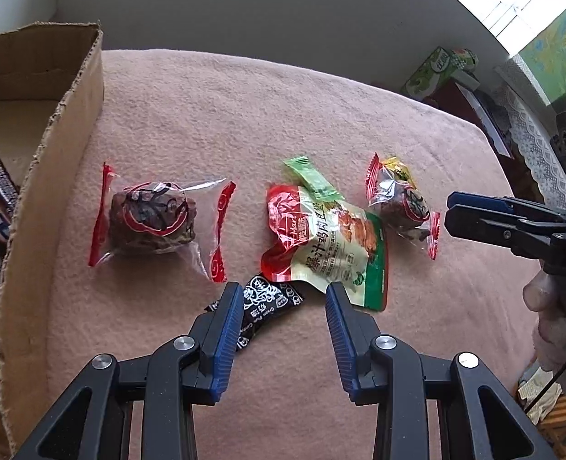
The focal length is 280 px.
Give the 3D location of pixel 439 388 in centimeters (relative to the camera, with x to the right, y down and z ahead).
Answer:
(4.6, 4.7, 6.3)

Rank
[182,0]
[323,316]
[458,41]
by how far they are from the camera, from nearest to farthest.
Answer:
[323,316] < [182,0] < [458,41]

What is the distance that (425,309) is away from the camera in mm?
195

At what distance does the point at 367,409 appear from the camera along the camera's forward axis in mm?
145

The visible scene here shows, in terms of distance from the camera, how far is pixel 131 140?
0.516ft

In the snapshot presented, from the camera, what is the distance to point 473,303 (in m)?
0.221

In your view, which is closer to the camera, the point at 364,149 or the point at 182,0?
the point at 364,149

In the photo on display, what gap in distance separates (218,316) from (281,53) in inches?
29.77

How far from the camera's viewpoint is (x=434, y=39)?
0.658 metres

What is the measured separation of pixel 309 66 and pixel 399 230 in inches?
27.31

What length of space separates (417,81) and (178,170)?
0.959 meters

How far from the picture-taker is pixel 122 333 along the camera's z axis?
0.115m

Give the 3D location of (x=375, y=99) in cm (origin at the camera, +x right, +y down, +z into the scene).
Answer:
(10.8, -15.1, 29.0)

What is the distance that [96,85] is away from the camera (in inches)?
4.94

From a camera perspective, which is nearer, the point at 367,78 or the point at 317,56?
the point at 317,56

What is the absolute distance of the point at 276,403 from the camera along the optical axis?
0.130 metres

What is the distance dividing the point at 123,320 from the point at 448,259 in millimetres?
260
